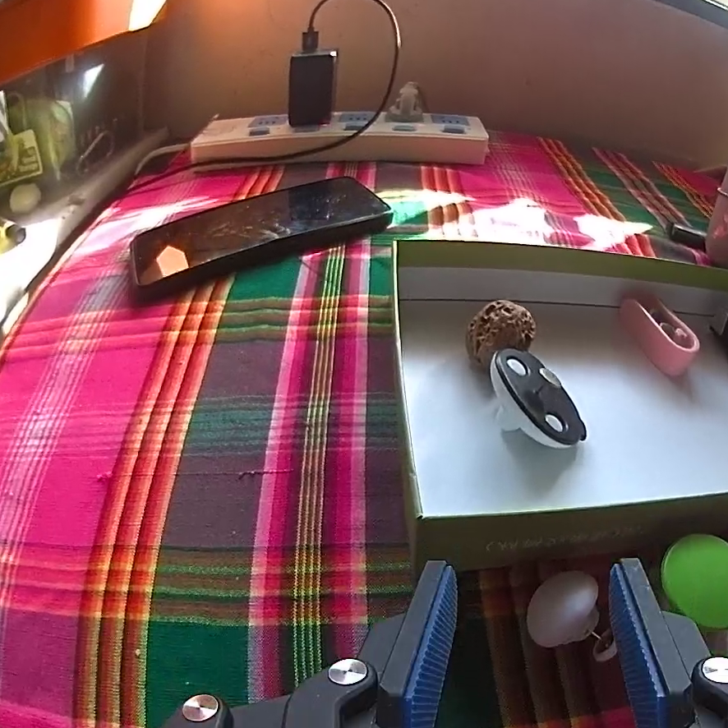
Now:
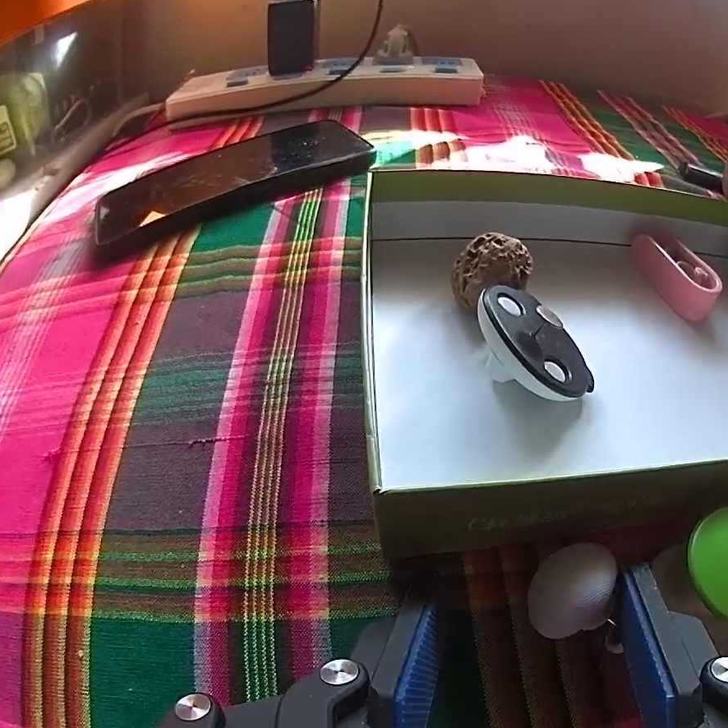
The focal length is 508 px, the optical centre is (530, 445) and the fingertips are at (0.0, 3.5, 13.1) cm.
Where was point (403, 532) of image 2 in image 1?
[434, 551]
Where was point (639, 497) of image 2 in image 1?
[623, 527]
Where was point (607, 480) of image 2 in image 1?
[598, 512]
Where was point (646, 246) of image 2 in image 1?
[633, 309]
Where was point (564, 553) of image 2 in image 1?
[554, 579]
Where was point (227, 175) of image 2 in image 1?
[256, 227]
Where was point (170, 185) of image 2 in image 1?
[202, 232]
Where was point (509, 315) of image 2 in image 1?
[516, 375]
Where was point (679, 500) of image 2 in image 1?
[657, 531]
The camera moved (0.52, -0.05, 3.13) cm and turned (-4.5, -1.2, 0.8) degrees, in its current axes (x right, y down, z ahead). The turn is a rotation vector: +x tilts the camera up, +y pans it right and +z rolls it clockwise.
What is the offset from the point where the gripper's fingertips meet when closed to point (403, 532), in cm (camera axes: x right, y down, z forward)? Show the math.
In image 1: (434, 551)
Lens distortion: small
Corrected for the turn = (434, 551) rotated by (4.5, 1.2, -0.8) degrees = (447, 511)
Disparity in x = 447 − 403 = 44 px
Pixels from centre = 447 − 530 = -83 px
Depth = (focal length × move right − pixels from centre × move ahead) ÷ disparity = (508 × 0.52 − (-83) × 3.13) ÷ 44 = (264.16 − (-259.79)) ÷ 44 = 523.95 ÷ 44 = 11.9 cm
Right of the camera = (x − centre x) × depth ÷ focal length = (403 − 530) × 11.9 ÷ 508 = -3.0 cm
Down from the camera = (y − centre y) × depth ÷ focal length = (532 − 445) × 11.9 ÷ 508 = 2.0 cm
From the fingertips = (right, down, depth) − fingertips = (-3.0, 2.0, 11.9) − (0.0, 3.5, 13.1) = (-3.0, -1.5, -1.2) cm
Would the fingertips close on that exact spot? maybe
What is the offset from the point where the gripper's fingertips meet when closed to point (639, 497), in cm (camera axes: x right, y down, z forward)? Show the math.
In image 1: (623, 527)
Lens distortion: too large to triangulate
Depth ≈ 12.5 cm
Right of the camera = (x − centre x) × depth ÷ focal length = (639 − 530) × 12.5 ÷ 508 = 2.7 cm
Down from the camera = (y − centre y) × depth ÷ focal length = (497 − 445) × 12.5 ÷ 508 = 1.3 cm
From the fingertips = (right, down, depth) − fingertips = (2.7, 1.3, 12.5) − (0.0, 3.5, 13.1) = (2.7, -2.2, -0.6) cm
Would the fingertips close on that exact spot? no
